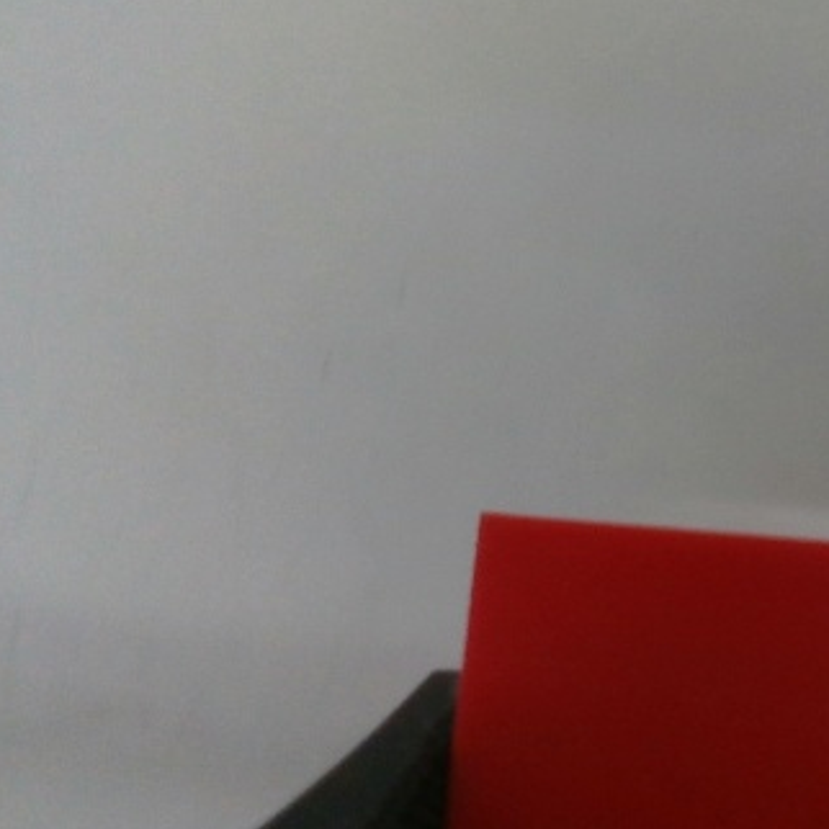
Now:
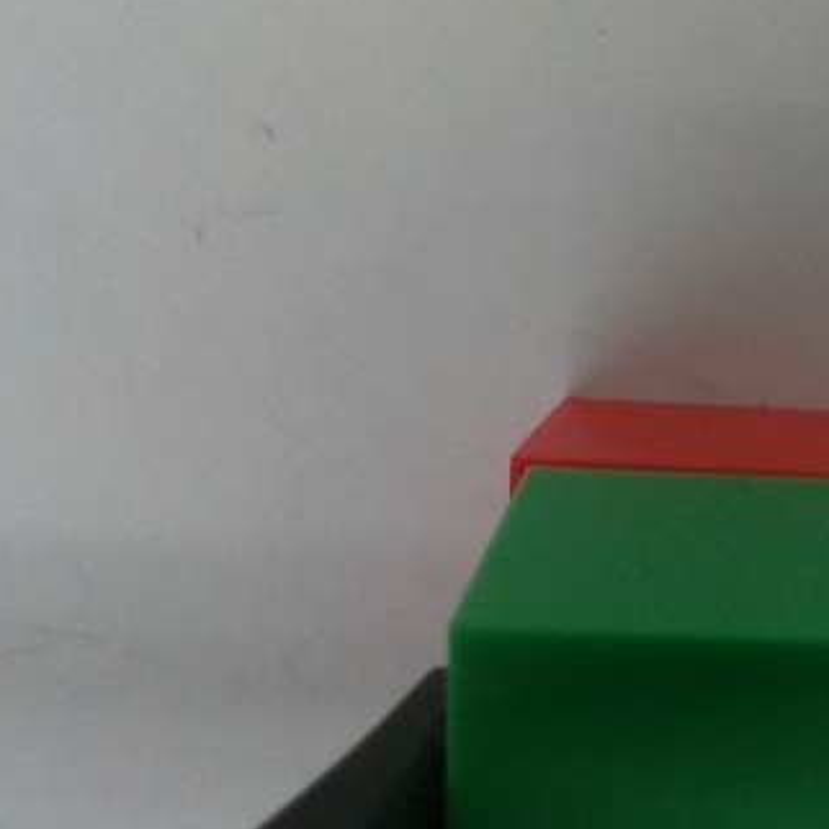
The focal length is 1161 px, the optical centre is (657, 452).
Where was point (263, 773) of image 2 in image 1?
out of view
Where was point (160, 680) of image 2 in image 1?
[198, 768]
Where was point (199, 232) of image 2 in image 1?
[324, 366]
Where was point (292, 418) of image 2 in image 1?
[371, 530]
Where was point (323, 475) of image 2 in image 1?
[389, 584]
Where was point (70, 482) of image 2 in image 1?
[161, 569]
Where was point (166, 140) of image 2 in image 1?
[312, 290]
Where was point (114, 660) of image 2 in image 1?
[159, 743]
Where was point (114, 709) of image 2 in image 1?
[147, 793]
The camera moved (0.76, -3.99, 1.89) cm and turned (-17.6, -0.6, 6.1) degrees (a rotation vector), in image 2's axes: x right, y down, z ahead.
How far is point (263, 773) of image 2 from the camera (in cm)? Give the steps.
Match in image 1: out of view, so can't triangulate
Depth by eye ≈ 20.1 cm
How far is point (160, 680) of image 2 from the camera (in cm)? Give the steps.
Match in image 1: (198, 768)
Lens distortion: small
Corrected for the turn = (198, 768) rotated by (17.6, 0.6, -6.1) degrees = (246, 448)
Shift in y = 448 - 680 = -232 px
Pixels from centre = 448 - 452 = -4 px
Depth = (focal length * move down - pixels from centre * move ahead) / shift = (1161 * (-3.99) - (-4) * 1.89) / (-232) = (-4632.39 - (-7.56)) / (-232) = -4624.83 / (-232) = 19.9 cm
